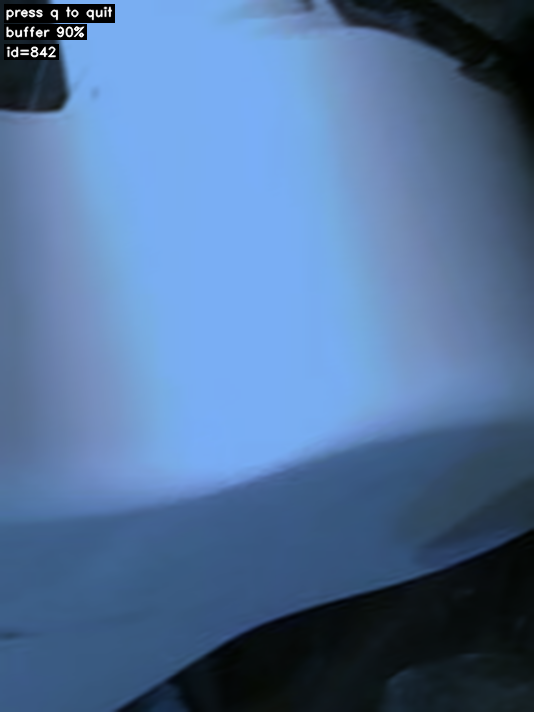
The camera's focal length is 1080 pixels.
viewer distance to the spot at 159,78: 3.7 in
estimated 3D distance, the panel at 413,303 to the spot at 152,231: 0.9 in
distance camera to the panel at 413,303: 3.3 in
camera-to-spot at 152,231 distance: 3.5 in
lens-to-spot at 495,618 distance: 4.4 in
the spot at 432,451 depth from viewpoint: 3.5 in
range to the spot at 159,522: 3.4 in
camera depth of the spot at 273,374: 3.3 in
